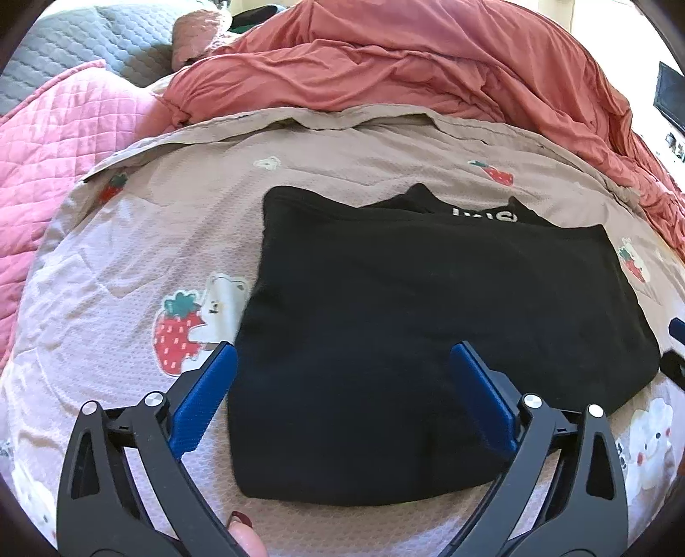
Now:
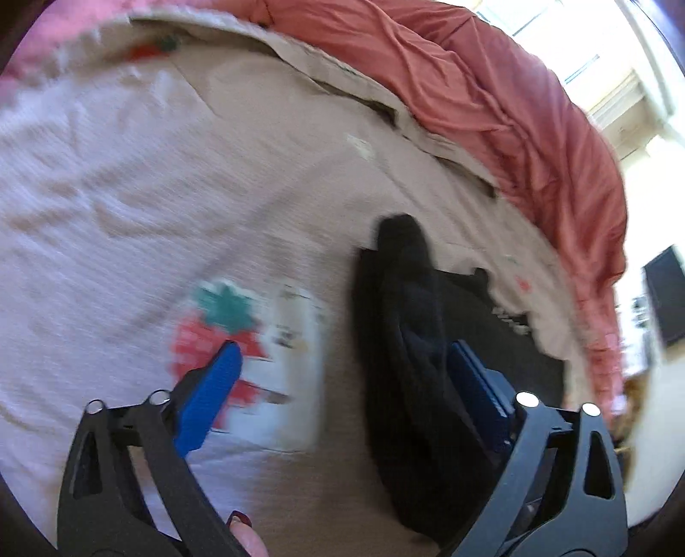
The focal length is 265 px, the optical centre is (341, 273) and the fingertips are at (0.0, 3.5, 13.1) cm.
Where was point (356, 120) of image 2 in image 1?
[263, 146]
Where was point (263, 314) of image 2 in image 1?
[202, 299]
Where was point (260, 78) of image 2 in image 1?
[182, 165]
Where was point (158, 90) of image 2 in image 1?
[122, 212]
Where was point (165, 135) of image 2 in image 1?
[133, 234]
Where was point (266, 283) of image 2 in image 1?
[201, 281]
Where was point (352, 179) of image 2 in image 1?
[260, 190]
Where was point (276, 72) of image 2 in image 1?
[192, 154]
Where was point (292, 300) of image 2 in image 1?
[215, 283]
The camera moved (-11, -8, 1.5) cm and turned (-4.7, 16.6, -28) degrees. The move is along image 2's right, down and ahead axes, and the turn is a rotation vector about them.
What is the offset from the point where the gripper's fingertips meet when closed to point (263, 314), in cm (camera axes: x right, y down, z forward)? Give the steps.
Same point in image 1: (202, 299)
Lens distortion: too large to triangulate
Estimated depth ≈ 13.1 cm
Right of the camera ≈ -4.0 cm
Down from the camera ≈ 2.1 cm
Offset = (right, down, depth) - fingertips = (-4.0, 2.1, 13.1) - (0.0, 3.5, 13.1) = (-4.0, -1.4, 0.0) cm
Between the fingers? maybe
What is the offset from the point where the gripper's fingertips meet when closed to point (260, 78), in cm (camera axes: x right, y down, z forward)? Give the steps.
Same point in image 1: (182, 165)
Lens distortion: too large to triangulate
Estimated depth ≈ 19.8 cm
Right of the camera ≈ -7.9 cm
Down from the camera ≈ -19.2 cm
Offset = (right, down, depth) - fingertips = (-7.9, -19.2, 19.8) - (0.0, 3.5, 13.1) = (-7.9, -22.7, 6.7) cm
Between the fingers? no
